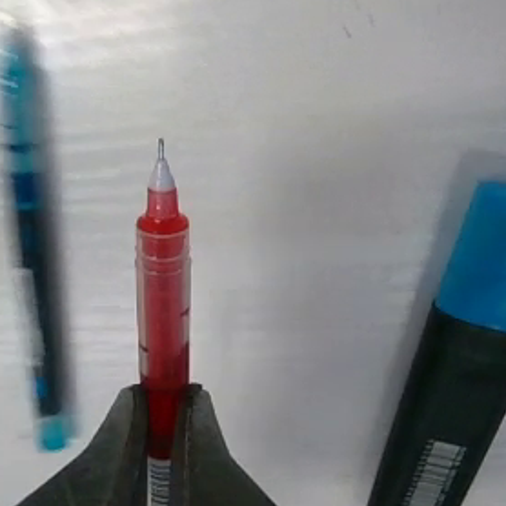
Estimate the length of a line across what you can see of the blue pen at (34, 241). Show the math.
Actual size ≈ 12.0 cm
Endpoints: (16, 27), (53, 450)
Size in the image = sqrt((53 - 16)^2 + (450 - 27)^2) = 425 px
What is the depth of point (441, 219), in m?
0.18
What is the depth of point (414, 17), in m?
0.16
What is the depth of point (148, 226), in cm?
12.3
